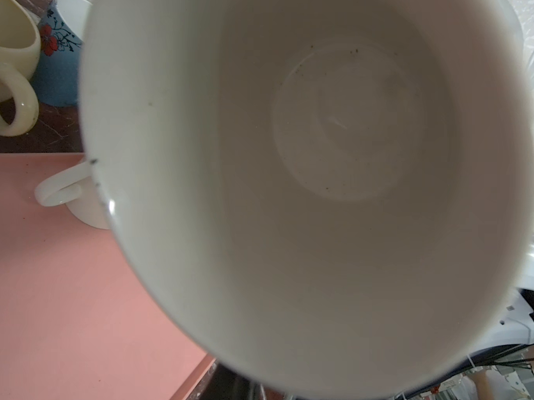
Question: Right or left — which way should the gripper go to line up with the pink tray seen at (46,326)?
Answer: Left

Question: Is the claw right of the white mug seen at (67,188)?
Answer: Yes

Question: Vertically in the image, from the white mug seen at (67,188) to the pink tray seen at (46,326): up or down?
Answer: Down

